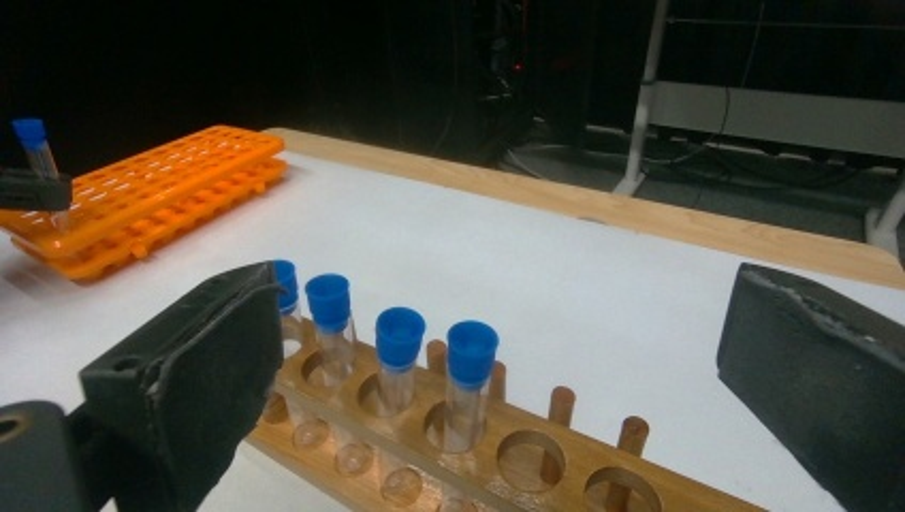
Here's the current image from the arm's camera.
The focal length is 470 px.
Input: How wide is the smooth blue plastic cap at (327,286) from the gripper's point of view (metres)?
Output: 0.014 metres.
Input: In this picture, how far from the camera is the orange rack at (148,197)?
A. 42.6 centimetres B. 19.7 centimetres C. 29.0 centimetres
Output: A
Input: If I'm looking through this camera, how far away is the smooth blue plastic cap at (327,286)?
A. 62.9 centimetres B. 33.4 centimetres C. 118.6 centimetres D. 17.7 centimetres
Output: D
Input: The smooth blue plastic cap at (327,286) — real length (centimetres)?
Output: 2.2 centimetres.
